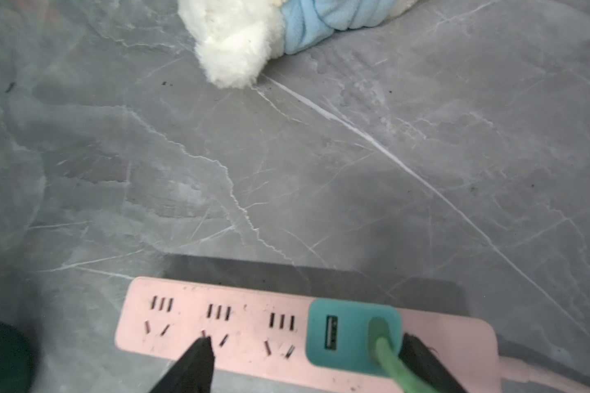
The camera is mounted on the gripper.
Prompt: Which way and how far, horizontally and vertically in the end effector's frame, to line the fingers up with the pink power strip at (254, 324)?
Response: Left 2.7 cm / down 4.7 cm

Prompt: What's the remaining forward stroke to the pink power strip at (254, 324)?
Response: 5.0 cm

